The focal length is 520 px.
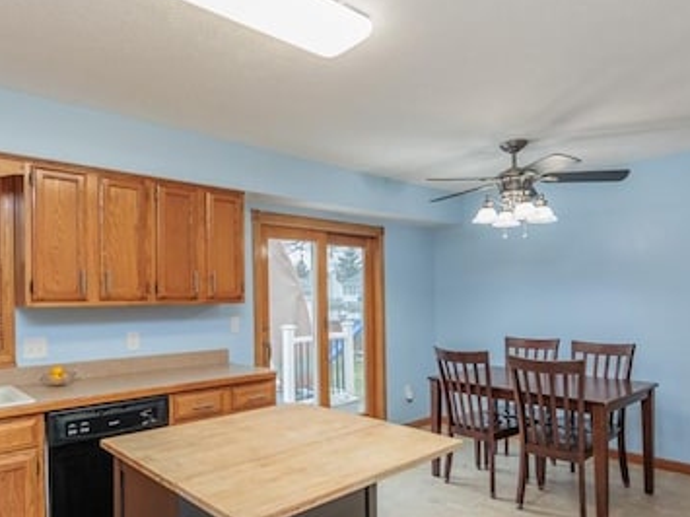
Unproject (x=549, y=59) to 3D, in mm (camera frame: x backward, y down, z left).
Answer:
(-2569, -864, -875)

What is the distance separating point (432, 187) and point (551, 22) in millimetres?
2922

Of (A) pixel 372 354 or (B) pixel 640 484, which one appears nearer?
(B) pixel 640 484

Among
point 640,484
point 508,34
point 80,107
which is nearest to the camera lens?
point 508,34

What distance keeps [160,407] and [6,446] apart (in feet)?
2.41

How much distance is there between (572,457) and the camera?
322 cm

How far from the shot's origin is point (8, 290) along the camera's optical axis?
2.61m

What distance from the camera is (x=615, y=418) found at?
3771 millimetres

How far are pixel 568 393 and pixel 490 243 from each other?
228 centimetres

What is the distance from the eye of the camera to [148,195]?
296cm

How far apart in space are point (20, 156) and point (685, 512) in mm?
4383

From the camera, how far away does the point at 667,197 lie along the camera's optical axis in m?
4.40

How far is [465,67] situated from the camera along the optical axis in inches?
102

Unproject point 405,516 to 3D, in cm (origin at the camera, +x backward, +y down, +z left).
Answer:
(-319, 162, -36)

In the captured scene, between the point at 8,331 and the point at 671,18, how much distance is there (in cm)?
333

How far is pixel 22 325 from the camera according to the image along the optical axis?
8.64ft

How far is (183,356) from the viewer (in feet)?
10.9

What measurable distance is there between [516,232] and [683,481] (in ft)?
7.68

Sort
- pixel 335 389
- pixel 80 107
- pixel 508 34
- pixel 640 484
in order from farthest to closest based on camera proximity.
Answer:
pixel 335 389
pixel 640 484
pixel 80 107
pixel 508 34

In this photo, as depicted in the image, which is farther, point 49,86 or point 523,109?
point 523,109

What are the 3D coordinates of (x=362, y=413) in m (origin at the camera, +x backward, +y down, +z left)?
(-4.83, 1.47, -0.14)

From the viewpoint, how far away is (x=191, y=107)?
115 inches

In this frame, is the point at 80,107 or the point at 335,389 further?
the point at 335,389
